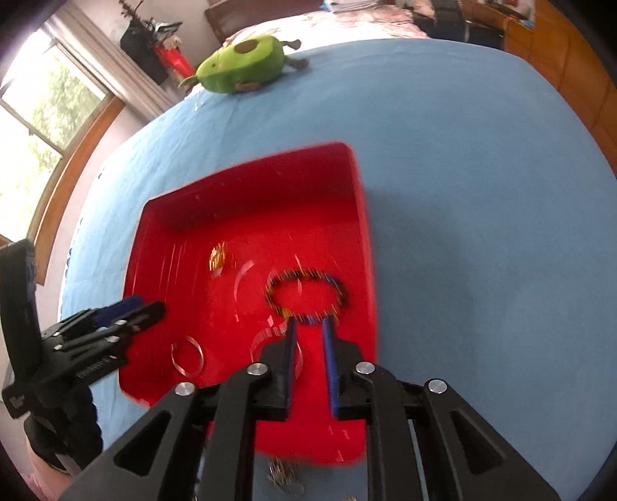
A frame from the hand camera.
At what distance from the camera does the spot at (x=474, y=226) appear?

18.0 cm

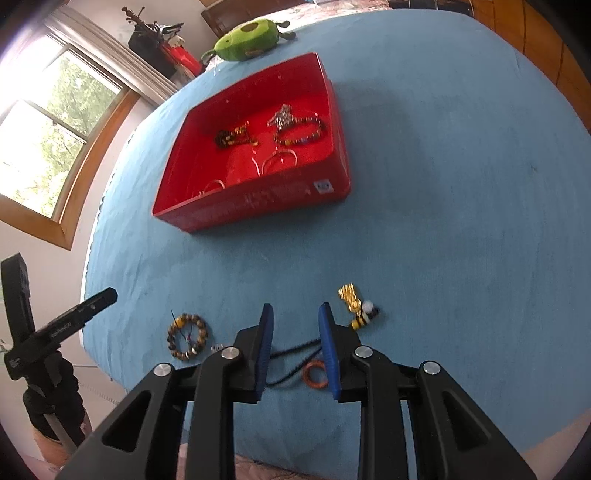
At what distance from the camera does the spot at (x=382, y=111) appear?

23.6 cm

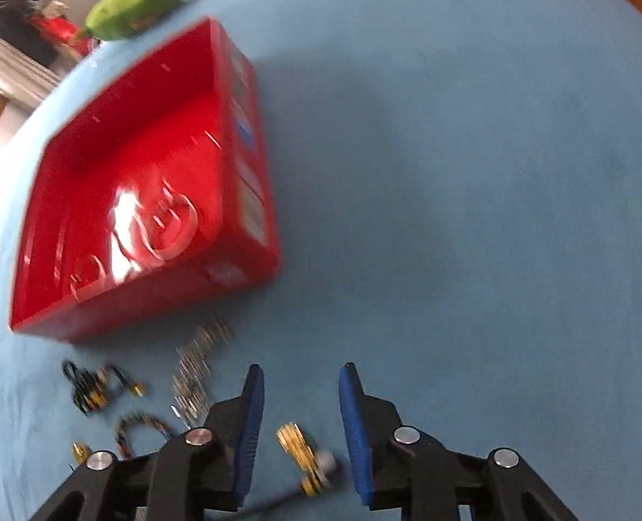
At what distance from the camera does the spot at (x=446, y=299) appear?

16.9 cm

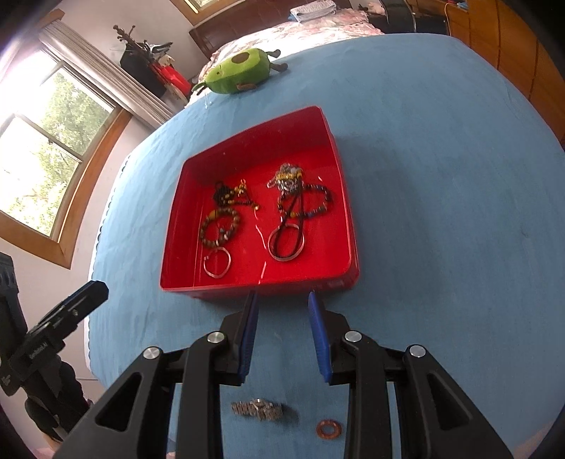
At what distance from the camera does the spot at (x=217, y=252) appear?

31.6 cm

